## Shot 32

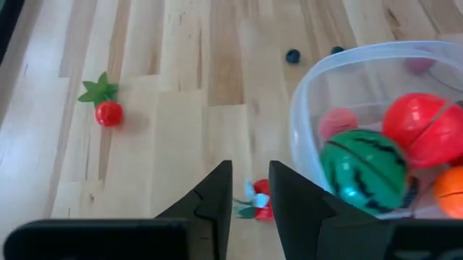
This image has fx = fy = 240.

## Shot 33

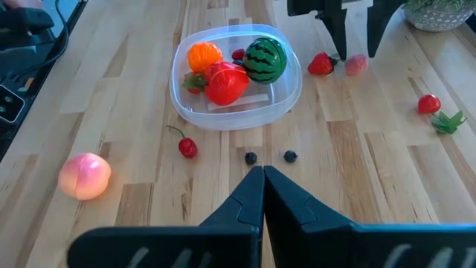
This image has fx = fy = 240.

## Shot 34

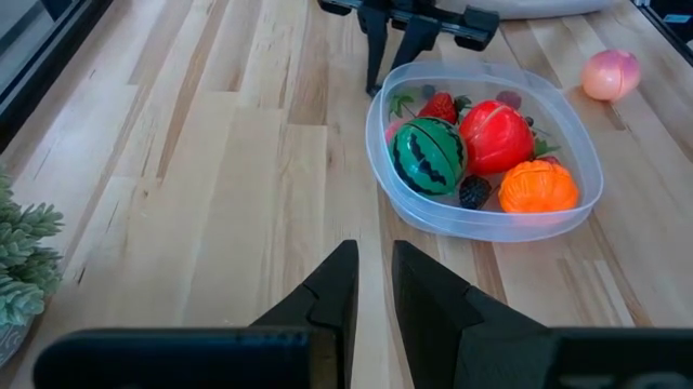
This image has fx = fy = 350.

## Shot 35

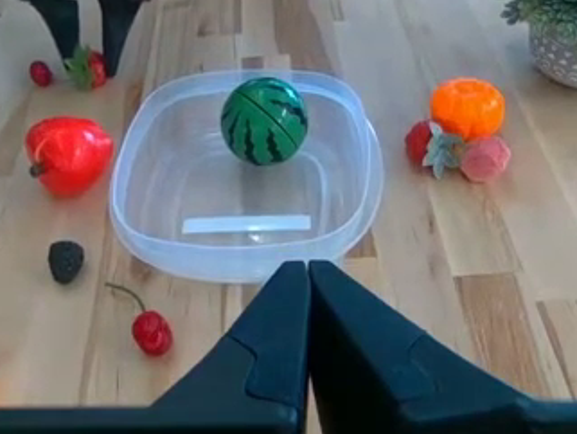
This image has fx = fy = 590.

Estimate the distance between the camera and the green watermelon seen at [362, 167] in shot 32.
About 14.7 centimeters from the camera.
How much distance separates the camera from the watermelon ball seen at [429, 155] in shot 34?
The camera is 23.8 centimeters from the watermelon ball seen at [429, 155] in shot 34.
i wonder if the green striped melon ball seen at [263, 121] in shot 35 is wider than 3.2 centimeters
yes
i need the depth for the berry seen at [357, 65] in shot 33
Somewhere near 36.3 centimeters.
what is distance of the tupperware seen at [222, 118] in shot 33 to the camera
32.2 centimeters from the camera.
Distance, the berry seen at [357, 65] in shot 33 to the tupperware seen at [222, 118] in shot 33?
About 22.1 centimeters.
